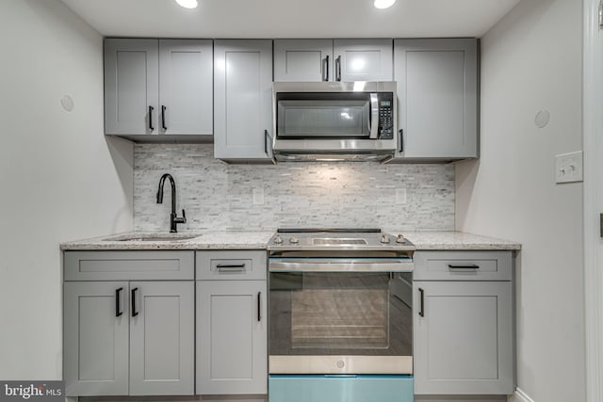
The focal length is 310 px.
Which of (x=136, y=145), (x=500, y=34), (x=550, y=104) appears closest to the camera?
(x=550, y=104)

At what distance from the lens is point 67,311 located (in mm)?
1742

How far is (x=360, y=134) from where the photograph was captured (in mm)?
1976

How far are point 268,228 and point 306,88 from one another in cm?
109

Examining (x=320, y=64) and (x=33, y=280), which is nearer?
(x=33, y=280)

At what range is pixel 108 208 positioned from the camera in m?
2.13

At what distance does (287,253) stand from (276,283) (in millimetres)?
181

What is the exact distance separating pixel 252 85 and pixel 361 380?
1.94 meters

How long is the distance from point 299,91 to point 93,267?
1.58 metres

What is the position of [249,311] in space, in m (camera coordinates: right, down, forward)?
(-0.30, 0.62, 1.77)

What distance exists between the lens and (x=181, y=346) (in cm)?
176

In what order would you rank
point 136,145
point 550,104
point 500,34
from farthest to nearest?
point 136,145 → point 500,34 → point 550,104

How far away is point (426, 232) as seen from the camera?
2387 millimetres

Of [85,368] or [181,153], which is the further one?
[181,153]

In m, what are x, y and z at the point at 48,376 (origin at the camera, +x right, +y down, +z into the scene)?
(-1.34, 0.93, 1.65)

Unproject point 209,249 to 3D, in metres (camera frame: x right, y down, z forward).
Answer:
(-0.52, 0.27, 1.78)

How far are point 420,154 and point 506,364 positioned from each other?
4.34ft

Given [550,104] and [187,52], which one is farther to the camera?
[187,52]

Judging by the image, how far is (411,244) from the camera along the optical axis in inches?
70.8

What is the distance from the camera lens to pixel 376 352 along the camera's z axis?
1.78 metres

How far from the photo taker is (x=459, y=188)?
7.86 feet

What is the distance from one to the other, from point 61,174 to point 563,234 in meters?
2.55

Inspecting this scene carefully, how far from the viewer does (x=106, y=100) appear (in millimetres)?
2080
